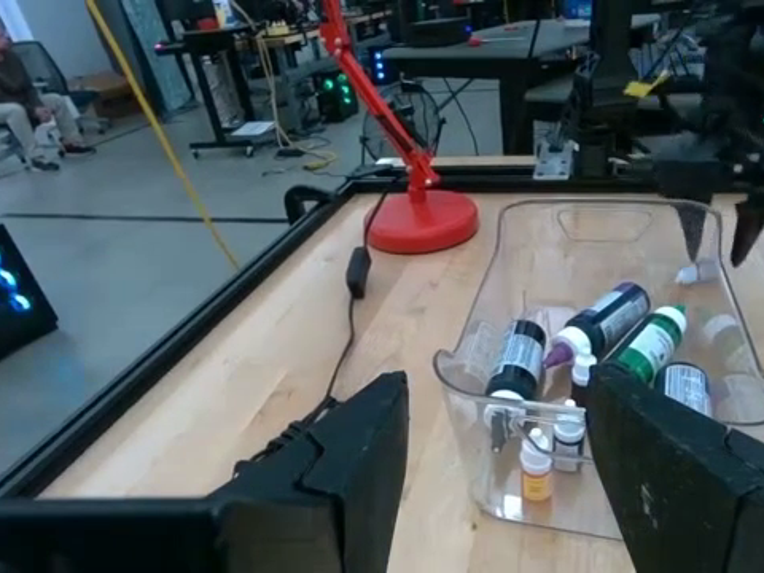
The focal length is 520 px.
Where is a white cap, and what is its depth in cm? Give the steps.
Pixel: (534, 456)
Edge pixels: (536, 428), (536, 473)
Size in the image = 473 − 428 = 45 px
True size ≈ 2.5 cm
Distance = focal length × true size / size in the image = 520 × 2.5 / 45 = 28.9 cm
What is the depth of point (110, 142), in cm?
499.7
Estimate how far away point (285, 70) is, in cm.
391.0
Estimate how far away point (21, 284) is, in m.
2.013
